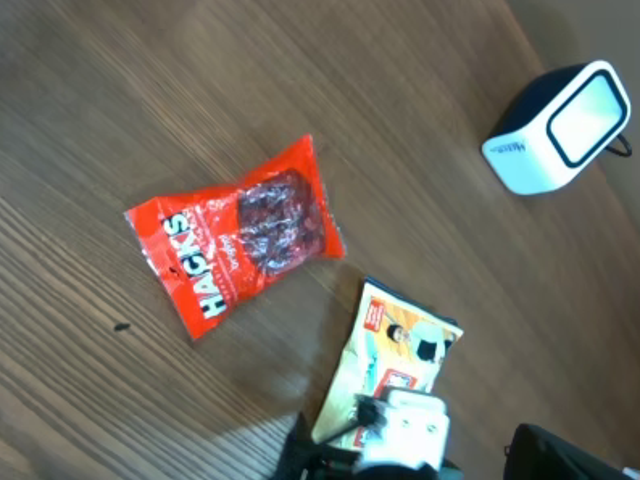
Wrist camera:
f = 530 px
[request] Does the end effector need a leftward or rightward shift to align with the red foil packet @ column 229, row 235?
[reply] The lateral correction needed for the red foil packet @ column 229, row 235 is to the left.
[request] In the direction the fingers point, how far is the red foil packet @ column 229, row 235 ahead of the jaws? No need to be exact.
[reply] Along where the gripper points, the separation between its tips and the red foil packet @ column 229, row 235 is 0.31 m.
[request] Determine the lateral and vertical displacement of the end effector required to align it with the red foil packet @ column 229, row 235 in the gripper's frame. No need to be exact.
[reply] The in-plane displacement from the gripper axis to the red foil packet @ column 229, row 235 amounts to 0.01 m left and 0.09 m down.
